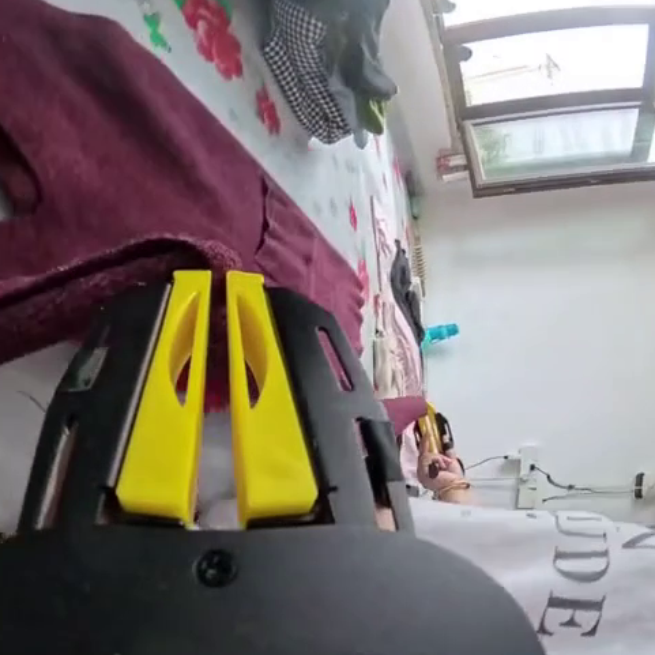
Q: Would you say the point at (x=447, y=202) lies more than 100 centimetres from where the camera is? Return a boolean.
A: true
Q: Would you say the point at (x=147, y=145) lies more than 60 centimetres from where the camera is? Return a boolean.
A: false
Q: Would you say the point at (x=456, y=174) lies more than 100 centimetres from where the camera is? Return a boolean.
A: true
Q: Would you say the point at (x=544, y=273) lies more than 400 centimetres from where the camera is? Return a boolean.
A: false
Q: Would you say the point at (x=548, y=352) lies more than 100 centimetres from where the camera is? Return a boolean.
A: true
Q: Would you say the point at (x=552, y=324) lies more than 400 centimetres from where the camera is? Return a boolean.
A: false
